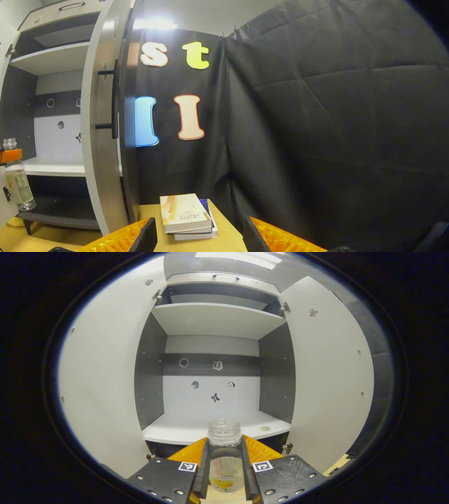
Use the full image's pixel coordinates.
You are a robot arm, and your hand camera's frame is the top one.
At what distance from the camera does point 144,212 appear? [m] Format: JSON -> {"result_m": 0.746}
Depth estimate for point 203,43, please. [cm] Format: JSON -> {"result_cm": 123.3}
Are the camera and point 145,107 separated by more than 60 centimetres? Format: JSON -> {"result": true}
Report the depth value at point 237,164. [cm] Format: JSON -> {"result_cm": 105.3}
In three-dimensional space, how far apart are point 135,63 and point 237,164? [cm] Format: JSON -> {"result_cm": 82.3}
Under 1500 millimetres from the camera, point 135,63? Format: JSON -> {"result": true}
